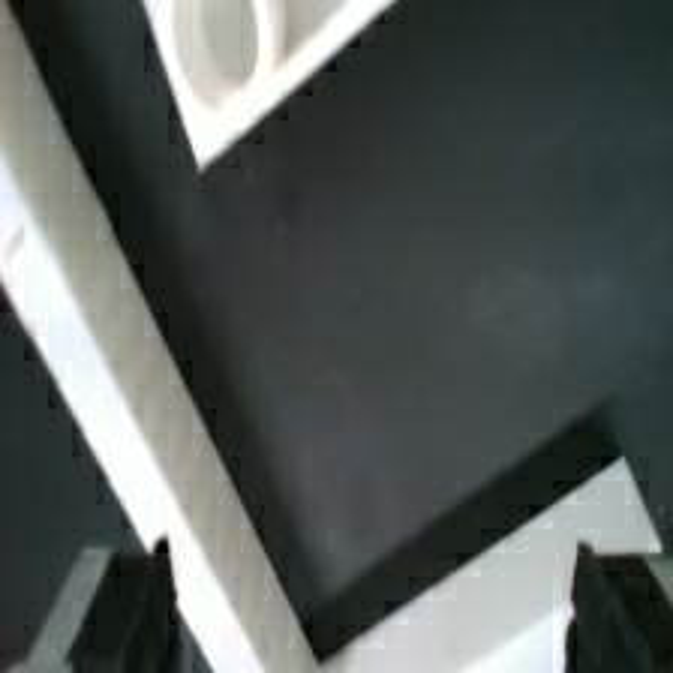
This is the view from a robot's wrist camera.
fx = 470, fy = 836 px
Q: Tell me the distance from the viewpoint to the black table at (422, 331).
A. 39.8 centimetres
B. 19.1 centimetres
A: B
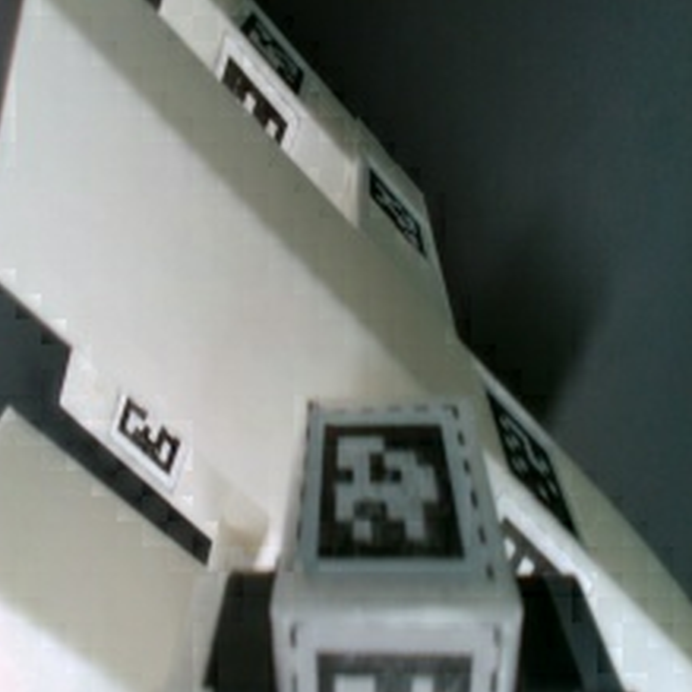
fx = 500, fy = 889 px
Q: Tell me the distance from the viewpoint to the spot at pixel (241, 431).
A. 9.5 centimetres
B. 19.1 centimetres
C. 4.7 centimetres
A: A
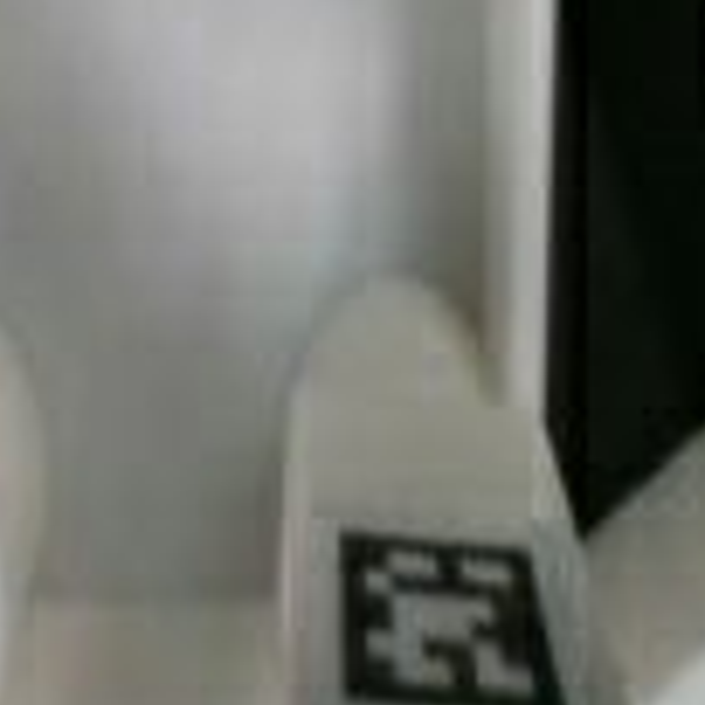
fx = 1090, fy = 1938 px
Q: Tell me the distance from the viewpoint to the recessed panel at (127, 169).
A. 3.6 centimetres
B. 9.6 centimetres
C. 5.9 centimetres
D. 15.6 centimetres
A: D
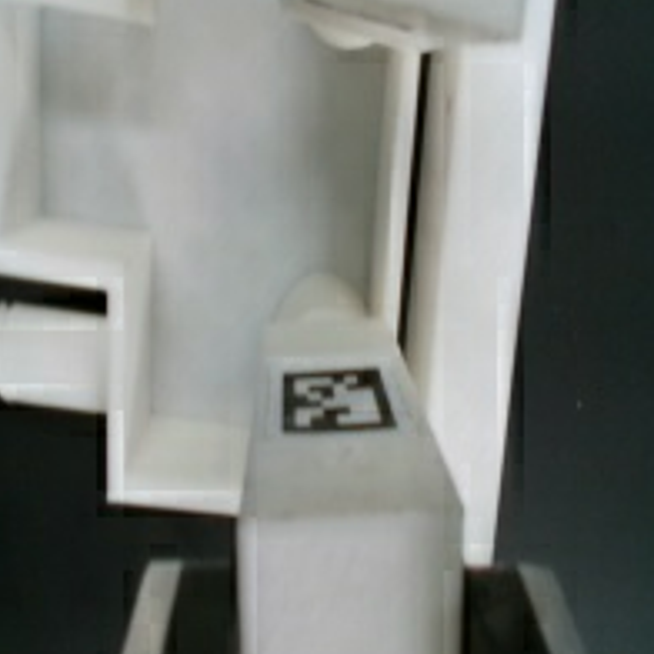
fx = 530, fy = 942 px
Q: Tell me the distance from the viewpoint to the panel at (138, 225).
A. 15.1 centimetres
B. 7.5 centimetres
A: A
